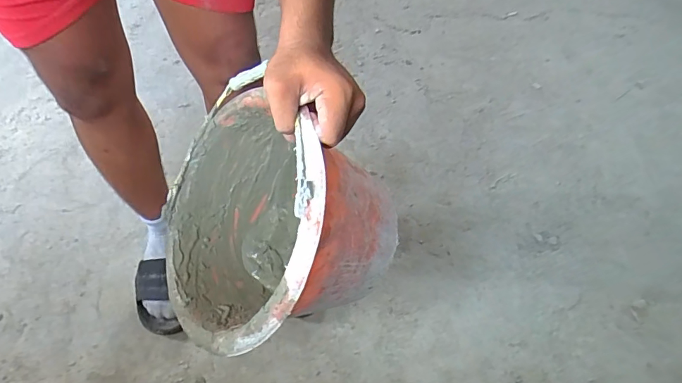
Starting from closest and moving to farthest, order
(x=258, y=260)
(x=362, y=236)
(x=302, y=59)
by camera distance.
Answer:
(x=302, y=59)
(x=362, y=236)
(x=258, y=260)

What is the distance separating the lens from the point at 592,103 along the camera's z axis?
131.3 cm

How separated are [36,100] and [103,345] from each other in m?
0.78

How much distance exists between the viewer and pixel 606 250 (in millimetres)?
1101

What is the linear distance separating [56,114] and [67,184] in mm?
242

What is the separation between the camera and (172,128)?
125.7cm

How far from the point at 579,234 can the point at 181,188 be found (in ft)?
3.25

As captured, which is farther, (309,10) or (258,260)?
(258,260)

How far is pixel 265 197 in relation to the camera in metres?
0.64

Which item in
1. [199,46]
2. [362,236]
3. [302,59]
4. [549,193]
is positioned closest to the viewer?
[302,59]

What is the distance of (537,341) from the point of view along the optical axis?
958 mm

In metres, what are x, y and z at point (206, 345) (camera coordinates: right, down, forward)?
(-0.144, 0.165, 0.475)

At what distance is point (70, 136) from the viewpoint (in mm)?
1208

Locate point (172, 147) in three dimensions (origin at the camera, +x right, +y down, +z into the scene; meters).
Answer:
(-0.472, -0.124, 1.246)

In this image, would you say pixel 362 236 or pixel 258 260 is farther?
pixel 258 260

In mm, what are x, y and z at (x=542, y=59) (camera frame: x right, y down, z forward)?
(654, -428, 1436)

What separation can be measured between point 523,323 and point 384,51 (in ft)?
2.96

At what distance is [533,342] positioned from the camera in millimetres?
957

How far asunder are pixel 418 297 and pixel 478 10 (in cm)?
107.8

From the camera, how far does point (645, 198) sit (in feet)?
3.65

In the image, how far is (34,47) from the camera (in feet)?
2.00

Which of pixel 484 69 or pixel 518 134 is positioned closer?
pixel 518 134

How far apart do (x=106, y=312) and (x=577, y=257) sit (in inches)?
43.55
